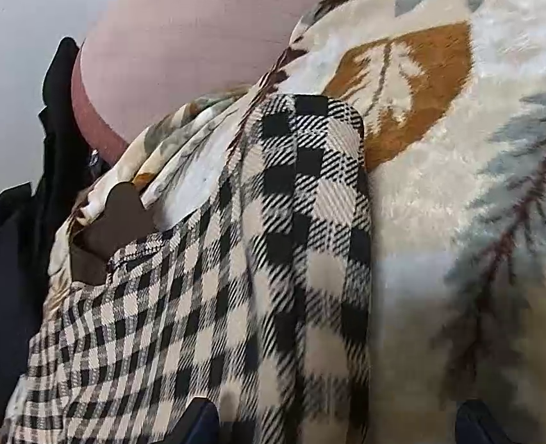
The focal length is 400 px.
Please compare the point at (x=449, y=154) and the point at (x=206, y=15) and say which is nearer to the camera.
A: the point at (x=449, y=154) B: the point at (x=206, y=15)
A
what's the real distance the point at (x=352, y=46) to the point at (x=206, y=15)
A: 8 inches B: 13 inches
A
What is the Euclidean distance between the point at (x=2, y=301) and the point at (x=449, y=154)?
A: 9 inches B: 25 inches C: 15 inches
B
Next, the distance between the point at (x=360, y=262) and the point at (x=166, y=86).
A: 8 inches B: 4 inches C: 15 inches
C
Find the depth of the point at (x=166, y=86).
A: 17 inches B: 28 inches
A
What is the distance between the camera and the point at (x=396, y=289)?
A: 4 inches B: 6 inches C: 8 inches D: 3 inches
B
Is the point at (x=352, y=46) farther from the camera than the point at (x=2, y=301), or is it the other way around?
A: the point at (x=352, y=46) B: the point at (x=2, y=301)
B
